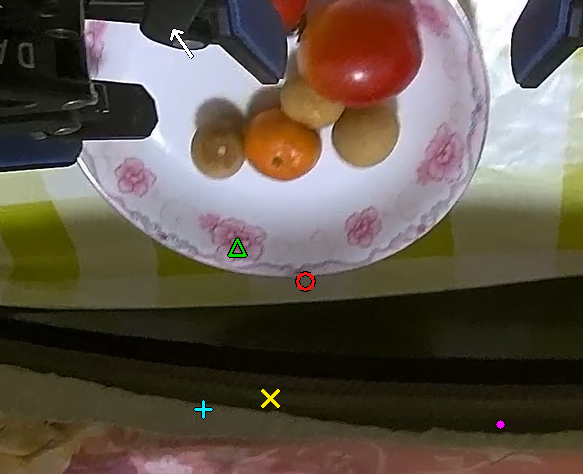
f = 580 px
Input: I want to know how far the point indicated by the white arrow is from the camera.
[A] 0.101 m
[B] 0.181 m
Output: [A]
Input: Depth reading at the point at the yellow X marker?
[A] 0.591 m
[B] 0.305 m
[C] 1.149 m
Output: [B]
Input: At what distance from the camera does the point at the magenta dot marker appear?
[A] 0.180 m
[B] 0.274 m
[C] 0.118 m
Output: [B]
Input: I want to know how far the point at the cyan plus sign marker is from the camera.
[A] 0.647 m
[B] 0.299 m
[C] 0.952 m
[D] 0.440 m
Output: [B]
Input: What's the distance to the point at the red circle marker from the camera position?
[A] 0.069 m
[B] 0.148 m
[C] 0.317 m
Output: [C]
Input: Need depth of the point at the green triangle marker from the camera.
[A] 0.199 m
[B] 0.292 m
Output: [B]
